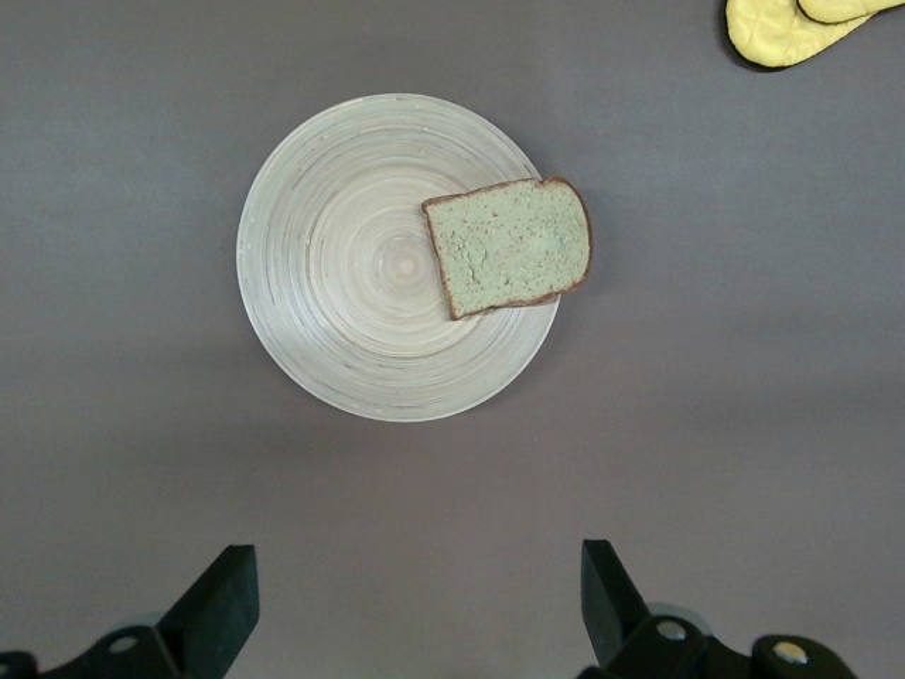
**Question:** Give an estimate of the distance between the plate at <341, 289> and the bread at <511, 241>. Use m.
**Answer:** 0.174 metres

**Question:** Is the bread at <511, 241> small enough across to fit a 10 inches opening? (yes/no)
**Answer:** yes

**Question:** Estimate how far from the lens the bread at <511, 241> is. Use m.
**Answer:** 0.495 metres

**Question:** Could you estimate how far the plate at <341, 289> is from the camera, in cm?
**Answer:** 54.1 centimetres

